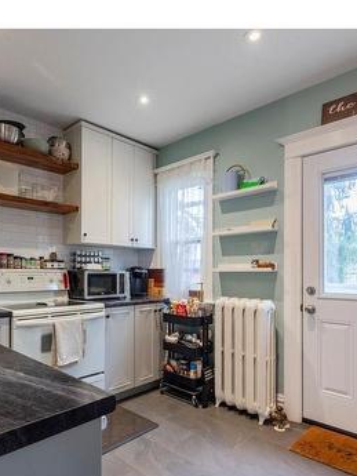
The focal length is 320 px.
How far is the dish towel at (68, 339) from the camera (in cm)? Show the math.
Edges: (67, 318), (69, 365)
Physical size ≈ 36.4 cm
Size in pixels = √((69 − 67)² + (365 − 318)²) = 47 px
Distance from the camera = focal length × physical size / size in pixels = 320 × 36.4 / 47 = 247.8 cm
